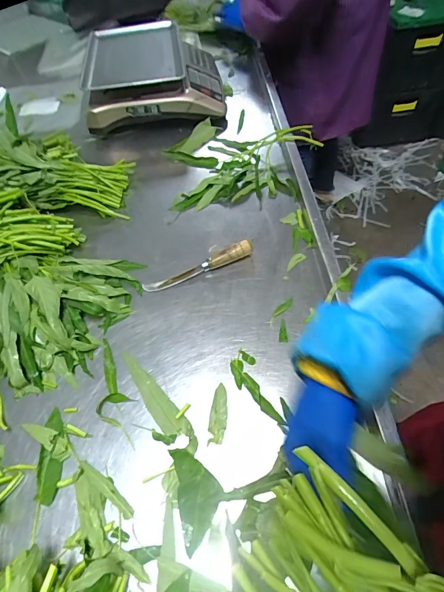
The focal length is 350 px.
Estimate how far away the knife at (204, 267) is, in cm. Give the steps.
Opposite edges: (145, 290), (252, 246)
Physical size parallel to the image plane ~ 20.4 cm
Size in pixels = sqrt((252 - 145)**2 + (290 - 246)**2) = 116 px
Depth = focal length * physical size / size in pixels = 350 * 20.4 / 116 = 61.6 cm
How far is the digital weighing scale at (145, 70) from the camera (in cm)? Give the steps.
Opposite edges: (80, 80), (222, 81)
Physical size parallel to the image plane ~ 35.9 cm
Size in pixels = sqrt((222 - 80)**2 + (81 - 80)**2) = 142 px
Depth = focal length * physical size / size in pixels = 350 * 35.9 / 142 = 88.5 cm
